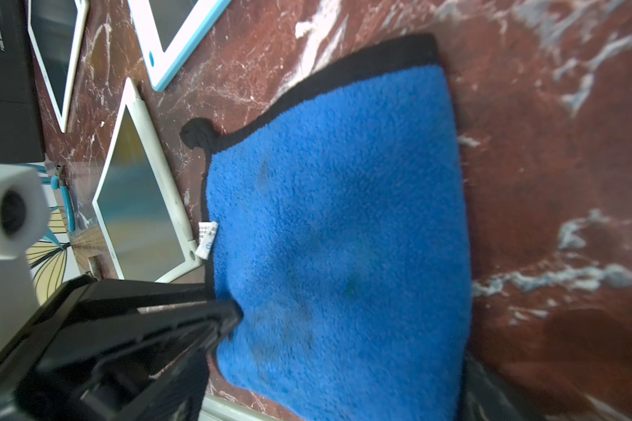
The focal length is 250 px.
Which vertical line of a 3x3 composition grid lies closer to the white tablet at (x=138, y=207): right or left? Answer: left
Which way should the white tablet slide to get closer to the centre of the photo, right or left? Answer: right
